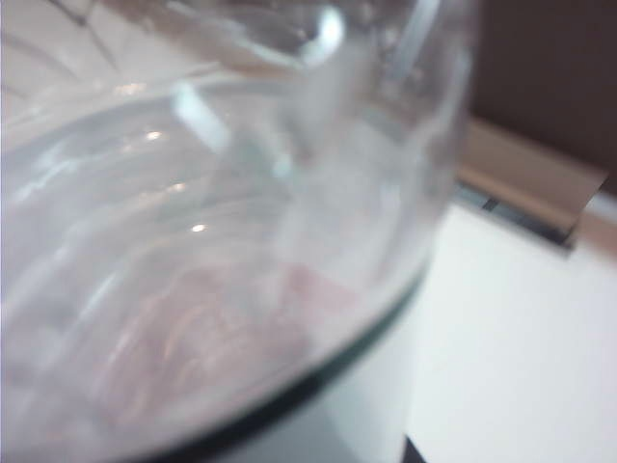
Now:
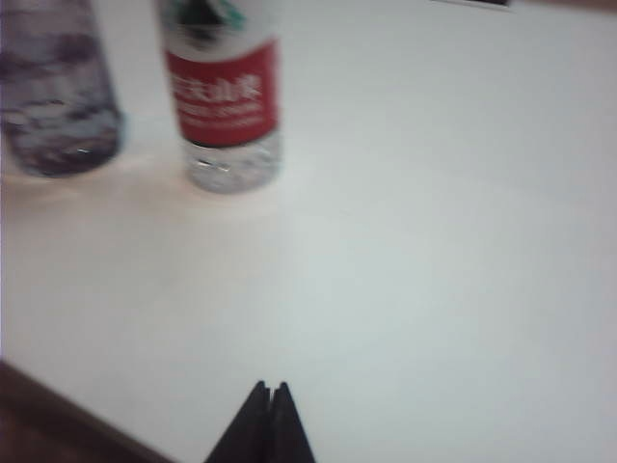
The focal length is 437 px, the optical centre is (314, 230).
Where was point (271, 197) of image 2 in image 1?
out of view
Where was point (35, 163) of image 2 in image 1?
out of view
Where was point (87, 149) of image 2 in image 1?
out of view
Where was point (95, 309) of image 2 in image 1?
out of view
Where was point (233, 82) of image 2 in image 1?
out of view
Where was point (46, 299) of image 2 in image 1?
out of view
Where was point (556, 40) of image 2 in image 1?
out of view
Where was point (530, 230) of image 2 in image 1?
out of view
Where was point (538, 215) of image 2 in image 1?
out of view
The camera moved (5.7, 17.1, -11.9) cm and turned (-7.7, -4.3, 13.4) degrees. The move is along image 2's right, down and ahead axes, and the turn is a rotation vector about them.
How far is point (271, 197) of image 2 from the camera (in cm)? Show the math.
Match in image 1: out of view, so can't triangulate
Depth ≈ 27.4 cm
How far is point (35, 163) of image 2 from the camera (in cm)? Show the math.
Match in image 1: out of view, so can't triangulate
Depth ≈ 27.3 cm
